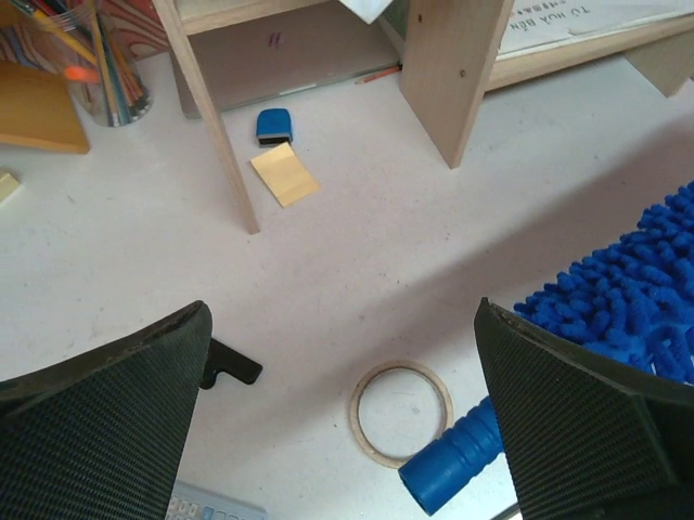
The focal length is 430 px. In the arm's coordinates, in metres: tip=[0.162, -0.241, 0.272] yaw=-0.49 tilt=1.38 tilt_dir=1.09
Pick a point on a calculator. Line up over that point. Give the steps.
Calculator: at (191, 503)
Going straight down, the gripper lands at: (346, 420)
Offset right in the image ≈ -0.125 m
Offset up in the image ≈ -0.067 m
Image right, in the arm's axes = (cos(yaw), sin(yaw)) = (cos(-0.49), sin(-0.49)) = (0.882, -0.471)
Image up, in the arm's axes = (-sin(yaw), cos(yaw)) = (0.471, 0.882)
Move = offset right × image right + offset up × image up = -0.125 × (0.882, -0.471) + (-0.067) × (0.471, 0.882) = (-0.142, 0.000) m
New position = tip + move = (0.162, -0.241) + (-0.142, 0.000) = (0.020, -0.241) m
Distance to move = √((-0.142)² + 0.000²) = 0.142 m
Lined up already (within 0.02 m)? 0.142 ≥ 0.02, so no
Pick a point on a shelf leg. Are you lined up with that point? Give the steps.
Shelf leg: at (179, 38)
Going straight down, the gripper lands at: (346, 420)
Offset right in the image ≈ -0.102 m
Offset up in the image ≈ 0.186 m
Image right, in the arm's axes = (cos(yaw), sin(yaw)) = (cos(-0.49), sin(-0.49)) = (0.882, -0.471)
Image up, in the arm's axes = (-sin(yaw), cos(yaw)) = (0.471, 0.882)
Move = offset right × image right + offset up × image up = -0.102 × (0.882, -0.471) + 0.186 × (0.471, 0.882) = (-0.002, 0.212) m
New position = tip + move = (0.162, -0.241) + (-0.002, 0.212) = (0.160, -0.029) m
Distance to move = √((-0.002)² + 0.212²) = 0.212 m
Lined up (within 0.02 m)? 0.212 ≥ 0.02, so no
